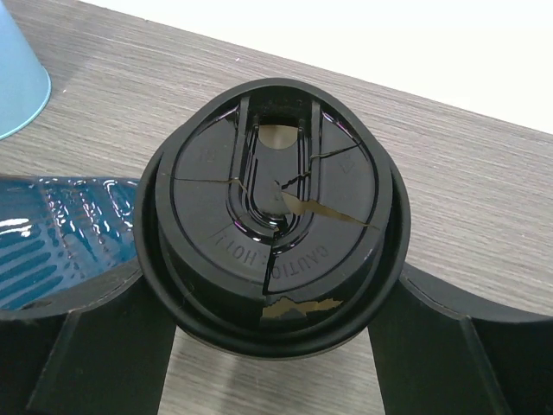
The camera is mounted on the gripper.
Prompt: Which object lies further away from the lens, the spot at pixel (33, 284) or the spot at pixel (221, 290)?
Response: the spot at pixel (33, 284)

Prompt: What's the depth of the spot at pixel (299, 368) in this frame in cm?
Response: 18 centimetres

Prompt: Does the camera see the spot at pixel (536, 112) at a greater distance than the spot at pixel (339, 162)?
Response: yes

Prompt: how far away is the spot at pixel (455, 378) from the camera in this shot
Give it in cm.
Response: 7 centimetres

